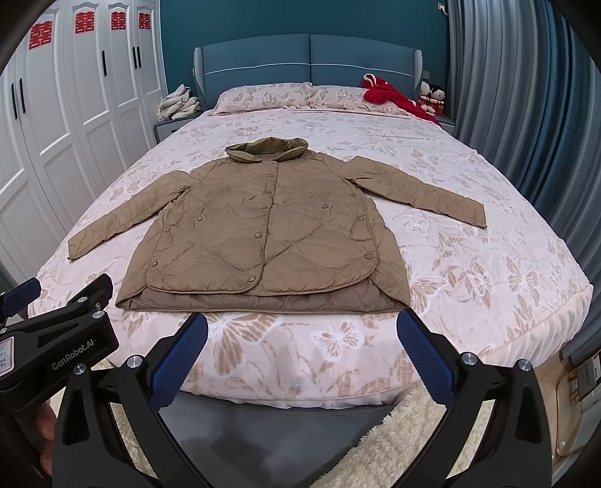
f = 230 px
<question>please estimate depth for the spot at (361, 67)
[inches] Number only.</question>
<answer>54.8</answer>
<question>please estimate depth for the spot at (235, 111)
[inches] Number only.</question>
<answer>52.0</answer>
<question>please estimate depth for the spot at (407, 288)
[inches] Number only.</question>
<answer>12.7</answer>
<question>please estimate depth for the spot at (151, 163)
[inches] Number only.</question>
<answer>30.4</answer>
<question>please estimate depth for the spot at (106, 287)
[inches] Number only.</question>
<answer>4.4</answer>
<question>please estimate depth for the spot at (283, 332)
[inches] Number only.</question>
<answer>11.7</answer>
